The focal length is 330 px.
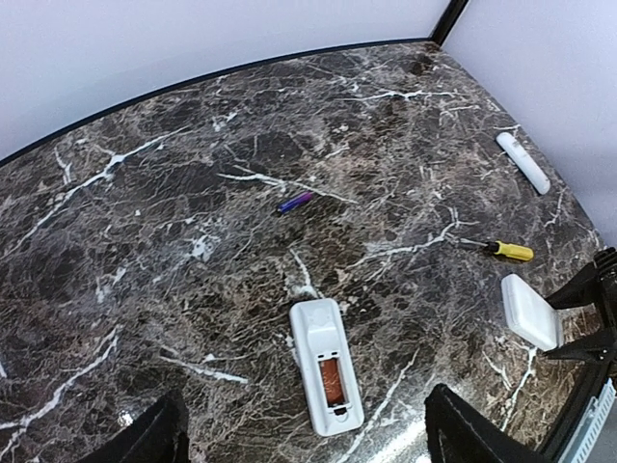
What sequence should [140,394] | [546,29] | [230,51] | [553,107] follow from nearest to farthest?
[140,394]
[230,51]
[546,29]
[553,107]

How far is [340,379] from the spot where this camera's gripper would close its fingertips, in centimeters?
21.5

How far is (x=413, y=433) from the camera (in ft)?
0.951

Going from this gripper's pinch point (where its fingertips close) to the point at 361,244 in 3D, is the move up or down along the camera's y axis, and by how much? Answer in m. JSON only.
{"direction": "up", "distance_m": 0.041}

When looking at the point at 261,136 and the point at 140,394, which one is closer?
the point at 140,394

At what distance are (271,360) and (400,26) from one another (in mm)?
718

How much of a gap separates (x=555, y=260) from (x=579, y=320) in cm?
11.4

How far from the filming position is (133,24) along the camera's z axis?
0.325 metres

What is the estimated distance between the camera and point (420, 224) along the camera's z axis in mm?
409

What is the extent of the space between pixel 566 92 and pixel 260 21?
2.172 ft

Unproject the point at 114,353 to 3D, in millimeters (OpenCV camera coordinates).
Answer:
(-177, 115, 267)

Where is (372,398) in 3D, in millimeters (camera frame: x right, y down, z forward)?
(73, 167, 301)

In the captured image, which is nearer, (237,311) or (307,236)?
(237,311)

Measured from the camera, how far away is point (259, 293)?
12.84 inches

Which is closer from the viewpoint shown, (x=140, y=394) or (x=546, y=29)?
(x=140, y=394)

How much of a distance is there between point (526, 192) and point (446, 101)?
0.747 ft

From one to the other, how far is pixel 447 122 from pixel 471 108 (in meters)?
0.109

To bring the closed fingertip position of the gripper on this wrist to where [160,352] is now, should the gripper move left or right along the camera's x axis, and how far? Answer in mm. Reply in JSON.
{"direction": "left", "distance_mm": 134}

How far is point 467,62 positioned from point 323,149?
0.598 metres

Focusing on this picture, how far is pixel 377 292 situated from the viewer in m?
0.354

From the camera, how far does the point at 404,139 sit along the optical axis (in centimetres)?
47.5

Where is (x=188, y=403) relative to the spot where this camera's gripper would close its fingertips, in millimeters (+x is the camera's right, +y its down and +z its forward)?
(-105, 102, 172)

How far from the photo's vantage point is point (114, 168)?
1.151 ft

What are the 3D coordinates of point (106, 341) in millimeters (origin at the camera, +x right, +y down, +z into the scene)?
(-186, 105, 269)

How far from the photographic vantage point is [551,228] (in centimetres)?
48.0

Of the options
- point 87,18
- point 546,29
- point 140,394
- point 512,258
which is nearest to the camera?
point 140,394

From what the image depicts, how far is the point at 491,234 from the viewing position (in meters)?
0.432
